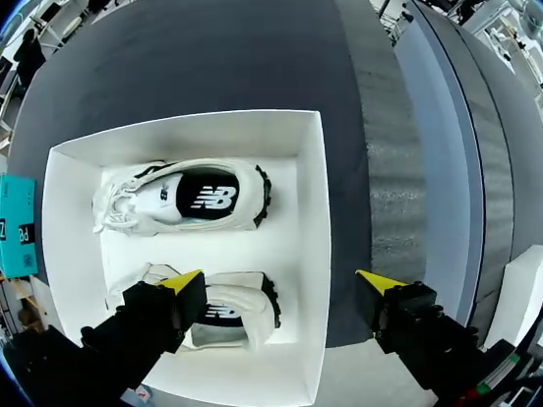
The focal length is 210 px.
Estimate depth: the surface at (114, 114). Give it in centimeters.
Answer:
The depth is 31.1 cm.
How far is the surface at (439, 262) from me, looking through this camera (centimeters)?
Answer:
About 46.3 cm.
how far the surface at (146, 109) from the surface at (184, 37)
Give it in centimeters.
Answer:
They're about 19.5 cm apart.
